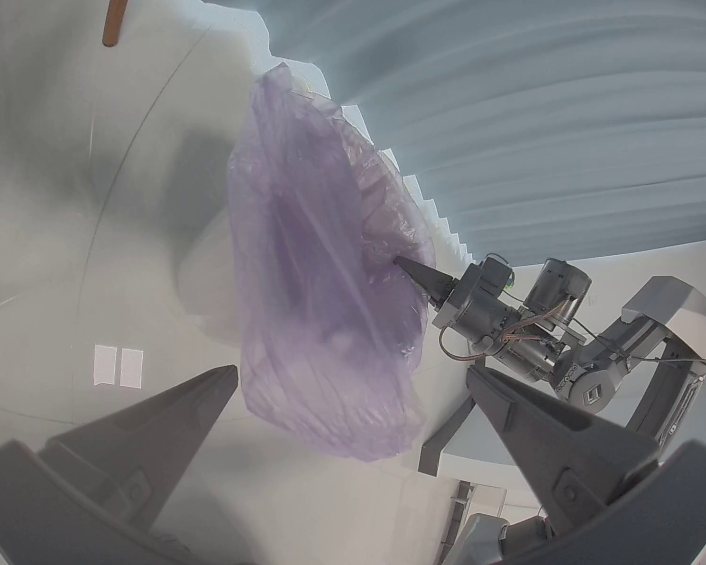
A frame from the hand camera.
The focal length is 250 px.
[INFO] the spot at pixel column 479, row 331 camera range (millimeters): 259
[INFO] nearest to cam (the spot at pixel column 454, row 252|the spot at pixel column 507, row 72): spot at pixel column 507, row 72
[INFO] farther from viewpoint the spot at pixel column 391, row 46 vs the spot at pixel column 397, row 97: spot at pixel column 397, row 97
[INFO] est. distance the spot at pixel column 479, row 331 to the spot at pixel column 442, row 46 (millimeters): 553
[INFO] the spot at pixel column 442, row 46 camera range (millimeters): 351
